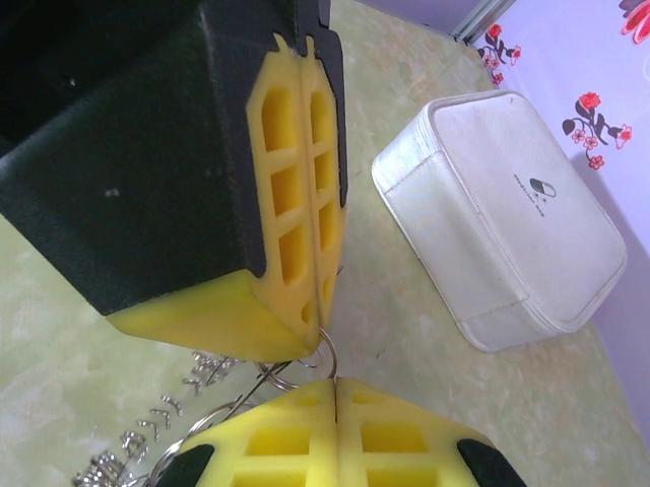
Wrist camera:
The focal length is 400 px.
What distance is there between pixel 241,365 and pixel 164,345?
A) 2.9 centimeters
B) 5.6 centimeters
B)
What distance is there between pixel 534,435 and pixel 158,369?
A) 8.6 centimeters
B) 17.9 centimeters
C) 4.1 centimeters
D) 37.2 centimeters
D)
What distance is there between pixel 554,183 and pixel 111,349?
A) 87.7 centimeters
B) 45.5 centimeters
B)
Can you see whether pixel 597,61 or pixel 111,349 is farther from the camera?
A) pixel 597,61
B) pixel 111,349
A)
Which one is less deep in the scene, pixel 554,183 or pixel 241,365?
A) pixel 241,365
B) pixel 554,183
A)
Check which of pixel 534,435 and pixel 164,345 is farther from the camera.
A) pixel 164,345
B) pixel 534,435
B)
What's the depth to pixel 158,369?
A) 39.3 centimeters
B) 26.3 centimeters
B)
